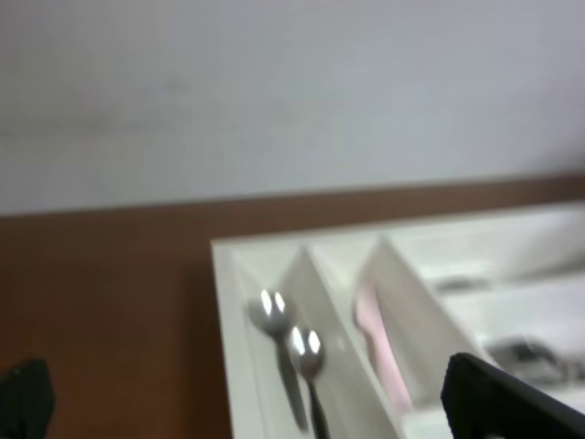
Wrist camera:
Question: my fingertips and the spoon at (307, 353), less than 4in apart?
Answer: No.

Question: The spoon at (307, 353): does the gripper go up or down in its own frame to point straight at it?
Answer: Down.

